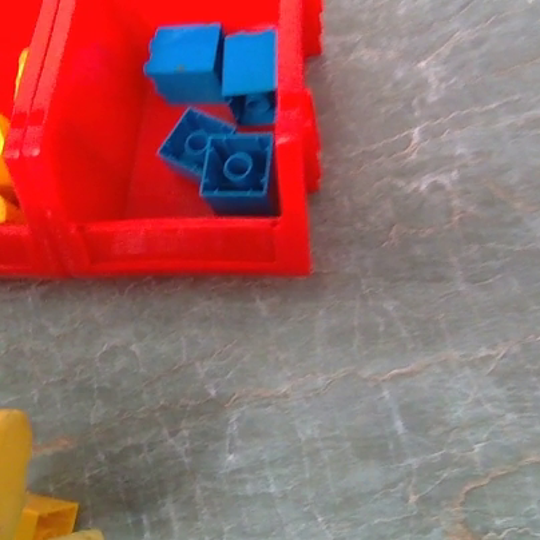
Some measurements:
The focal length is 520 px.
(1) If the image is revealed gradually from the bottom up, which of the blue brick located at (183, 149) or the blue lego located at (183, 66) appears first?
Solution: the blue brick
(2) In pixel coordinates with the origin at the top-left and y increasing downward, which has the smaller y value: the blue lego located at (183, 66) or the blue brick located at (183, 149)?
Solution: the blue lego
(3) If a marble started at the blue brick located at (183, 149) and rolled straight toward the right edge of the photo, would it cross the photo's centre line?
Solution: yes
